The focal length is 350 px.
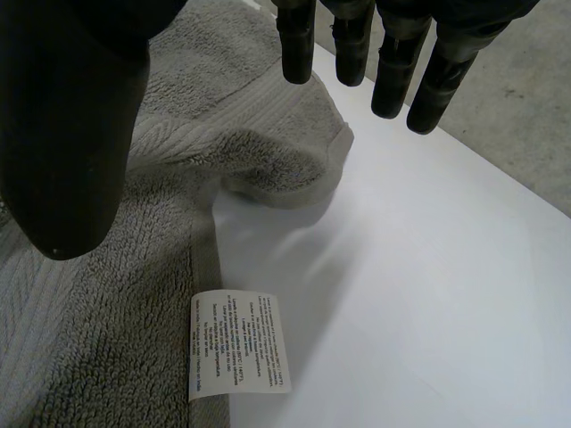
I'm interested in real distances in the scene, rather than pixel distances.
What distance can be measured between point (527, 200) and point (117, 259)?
61.8 centimetres

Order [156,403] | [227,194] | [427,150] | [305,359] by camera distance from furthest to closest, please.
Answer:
1. [427,150]
2. [227,194]
3. [305,359]
4. [156,403]

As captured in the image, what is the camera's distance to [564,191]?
0.593 meters

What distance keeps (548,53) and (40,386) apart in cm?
70.7

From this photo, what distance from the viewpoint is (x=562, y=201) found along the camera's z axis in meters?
0.599

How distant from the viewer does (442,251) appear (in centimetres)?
30.9

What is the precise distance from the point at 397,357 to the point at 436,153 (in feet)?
1.275

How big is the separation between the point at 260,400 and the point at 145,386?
49 mm

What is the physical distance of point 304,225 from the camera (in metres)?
0.253

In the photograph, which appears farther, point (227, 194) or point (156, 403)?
point (227, 194)

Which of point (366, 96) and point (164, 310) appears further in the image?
point (366, 96)

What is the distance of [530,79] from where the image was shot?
554 mm

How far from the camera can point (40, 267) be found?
0.457ft

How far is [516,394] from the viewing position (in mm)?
224

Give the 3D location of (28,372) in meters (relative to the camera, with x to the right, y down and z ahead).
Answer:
(-0.087, 0.055, 0.120)

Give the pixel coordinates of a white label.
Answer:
(239, 346)

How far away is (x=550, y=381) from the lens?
0.250 metres

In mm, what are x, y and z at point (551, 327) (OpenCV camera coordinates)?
(236, 102, 305)
